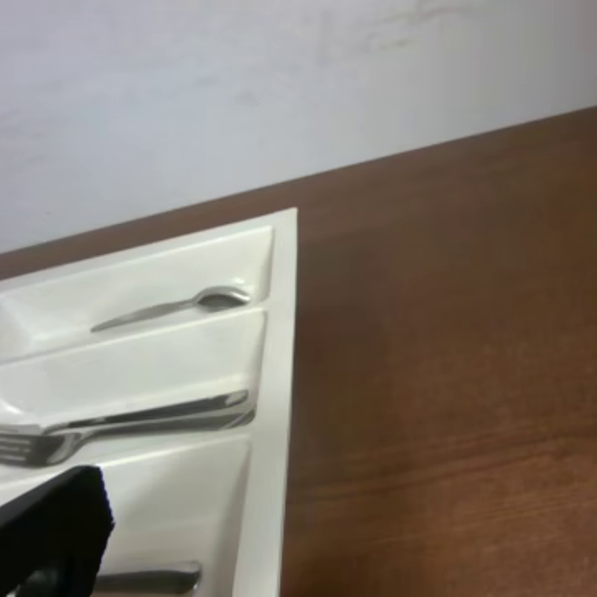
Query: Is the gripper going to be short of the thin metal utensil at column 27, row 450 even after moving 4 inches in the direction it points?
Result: Yes
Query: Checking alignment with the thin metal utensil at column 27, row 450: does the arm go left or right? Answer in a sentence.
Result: To reach the thin metal utensil at column 27, row 450, the hand has to go left.
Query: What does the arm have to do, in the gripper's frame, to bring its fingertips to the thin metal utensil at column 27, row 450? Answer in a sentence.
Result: In the end effector's own frame, reaching the thin metal utensil at column 27, row 450 takes a move of 8.6 inches to the left, 6.4 inches down and 7.9 inches forward.
